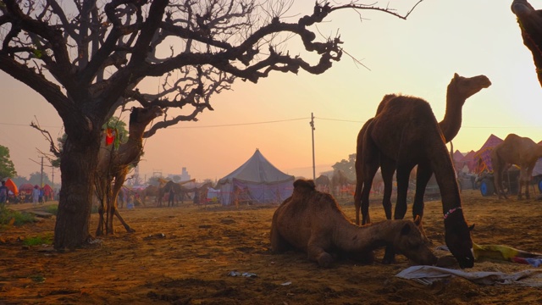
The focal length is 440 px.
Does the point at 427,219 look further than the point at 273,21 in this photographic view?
Yes

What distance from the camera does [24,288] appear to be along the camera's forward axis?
16.8 ft

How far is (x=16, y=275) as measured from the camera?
6.07 metres

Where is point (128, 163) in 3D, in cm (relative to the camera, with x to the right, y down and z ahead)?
(-379, 28, 1175)

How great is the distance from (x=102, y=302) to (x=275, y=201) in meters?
31.0

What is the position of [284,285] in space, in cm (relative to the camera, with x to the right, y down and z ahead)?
(16, 155, 516)

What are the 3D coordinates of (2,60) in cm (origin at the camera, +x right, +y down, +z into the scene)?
(-472, -162, 780)

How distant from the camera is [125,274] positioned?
20.1ft

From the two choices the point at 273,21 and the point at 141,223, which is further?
the point at 141,223

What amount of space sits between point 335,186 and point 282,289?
4073cm

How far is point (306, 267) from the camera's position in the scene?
6.25 meters

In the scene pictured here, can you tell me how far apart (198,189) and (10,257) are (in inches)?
1364

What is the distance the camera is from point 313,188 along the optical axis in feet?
25.3

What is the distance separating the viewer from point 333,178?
145 feet

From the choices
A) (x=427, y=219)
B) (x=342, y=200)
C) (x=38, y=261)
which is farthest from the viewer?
(x=342, y=200)

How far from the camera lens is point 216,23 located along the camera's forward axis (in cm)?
2020

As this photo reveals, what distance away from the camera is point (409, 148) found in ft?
22.7

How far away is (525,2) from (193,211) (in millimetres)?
26126

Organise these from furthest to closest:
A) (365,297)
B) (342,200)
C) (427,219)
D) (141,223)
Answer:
(342,200) > (141,223) > (427,219) > (365,297)

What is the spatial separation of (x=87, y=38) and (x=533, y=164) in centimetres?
1992

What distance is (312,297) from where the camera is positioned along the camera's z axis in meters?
4.57

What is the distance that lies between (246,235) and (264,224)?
3.02 m

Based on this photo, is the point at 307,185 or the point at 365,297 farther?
the point at 307,185
